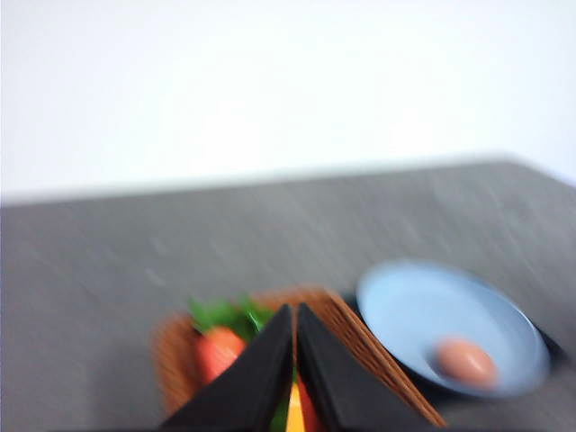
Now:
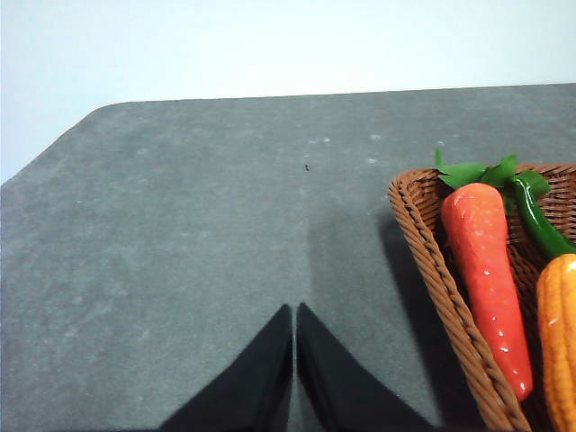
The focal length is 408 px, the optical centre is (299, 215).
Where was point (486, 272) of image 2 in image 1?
hidden
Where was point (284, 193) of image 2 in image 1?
[66, 329]
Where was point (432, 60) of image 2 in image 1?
[218, 167]
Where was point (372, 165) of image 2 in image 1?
[157, 284]
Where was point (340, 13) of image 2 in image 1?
[128, 129]
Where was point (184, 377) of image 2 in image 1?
out of view
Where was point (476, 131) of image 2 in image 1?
[250, 238]
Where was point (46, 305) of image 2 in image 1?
out of view
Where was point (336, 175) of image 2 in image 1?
[121, 300]
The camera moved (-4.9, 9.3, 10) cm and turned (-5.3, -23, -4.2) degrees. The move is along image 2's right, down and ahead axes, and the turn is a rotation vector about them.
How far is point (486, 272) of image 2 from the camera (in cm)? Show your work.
In image 1: hidden, so can't triangulate
Estimated depth ≈ 24.7 cm
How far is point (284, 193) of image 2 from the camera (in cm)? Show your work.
In image 1: (66, 329)
Lens distortion: small
Corrected for the turn = (66, 329) rotated by (5.3, 23, 4.2) degrees = (248, 268)
Parallax in y = 268 − 193 = 75 px
Pixels from centre = 268 − 215 = 53 px
Depth = (focal length × move down − pixels from centre × move ahead) / parallax = (408 × 9.3 − 53 × 10) / 75 = (3794.4 − 530) / 75 = 3264.4 / 75 = 43.5 cm
